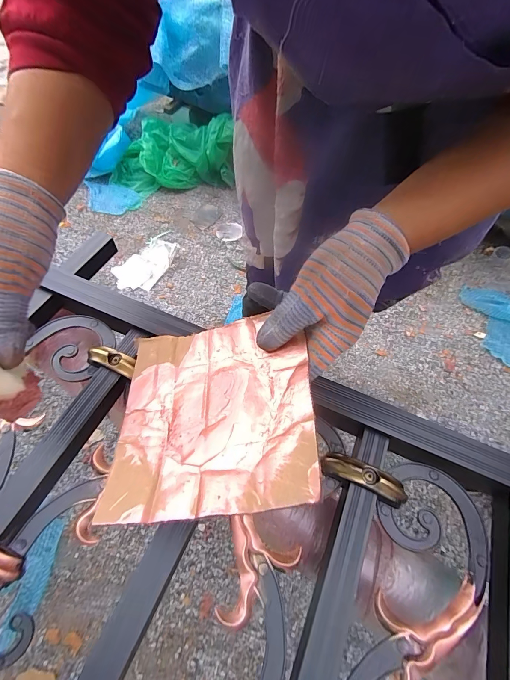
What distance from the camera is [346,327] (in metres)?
0.232

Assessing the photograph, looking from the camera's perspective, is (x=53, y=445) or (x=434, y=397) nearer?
(x=53, y=445)

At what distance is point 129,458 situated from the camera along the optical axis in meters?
0.235

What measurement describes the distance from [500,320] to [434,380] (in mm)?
370

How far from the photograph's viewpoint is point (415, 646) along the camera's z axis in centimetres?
24.1

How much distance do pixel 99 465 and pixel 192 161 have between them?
1.464 meters

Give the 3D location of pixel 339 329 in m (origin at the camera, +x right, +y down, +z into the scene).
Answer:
(0.062, -0.008, 0.232)

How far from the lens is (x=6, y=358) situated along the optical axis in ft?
0.723

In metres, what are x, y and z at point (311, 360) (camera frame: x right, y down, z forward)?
(0.043, 0.015, 0.241)

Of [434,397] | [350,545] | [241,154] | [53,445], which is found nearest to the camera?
[350,545]

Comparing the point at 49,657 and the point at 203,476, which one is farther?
the point at 49,657

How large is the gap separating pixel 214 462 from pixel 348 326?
0.444 feet

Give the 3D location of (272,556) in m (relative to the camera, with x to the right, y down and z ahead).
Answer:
(0.015, 0.179, 0.264)

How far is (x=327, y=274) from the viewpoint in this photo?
221mm

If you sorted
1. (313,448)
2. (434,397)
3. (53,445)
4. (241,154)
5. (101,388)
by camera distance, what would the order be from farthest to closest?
1. (434,397)
2. (241,154)
3. (101,388)
4. (53,445)
5. (313,448)

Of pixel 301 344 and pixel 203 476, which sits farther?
pixel 301 344

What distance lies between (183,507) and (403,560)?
0.234 metres

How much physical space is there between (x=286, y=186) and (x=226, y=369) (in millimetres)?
225

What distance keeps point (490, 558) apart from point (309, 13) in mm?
410

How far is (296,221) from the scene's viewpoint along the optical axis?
374 millimetres

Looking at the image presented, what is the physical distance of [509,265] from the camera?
1.220 m

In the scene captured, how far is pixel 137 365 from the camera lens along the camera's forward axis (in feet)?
0.945

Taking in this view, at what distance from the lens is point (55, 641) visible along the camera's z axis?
0.699 meters
